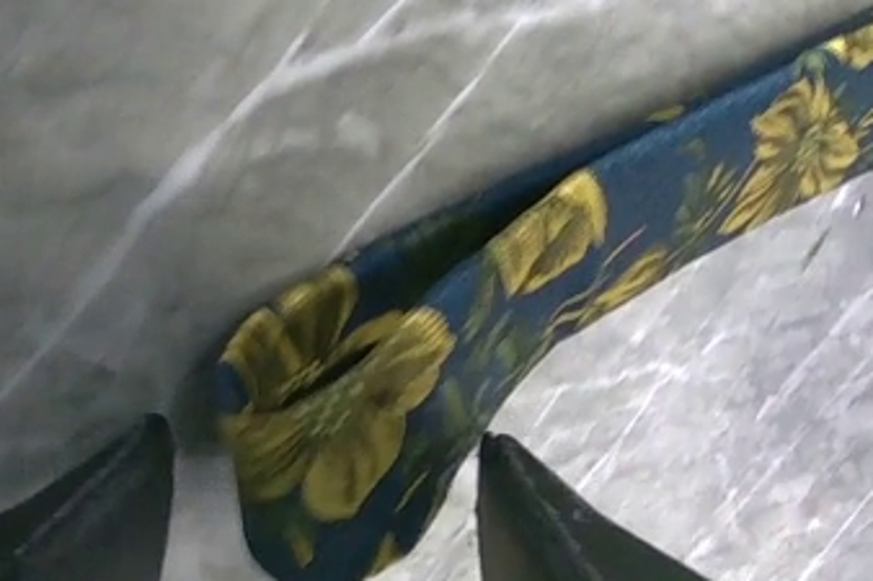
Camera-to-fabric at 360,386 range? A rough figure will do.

15 centimetres

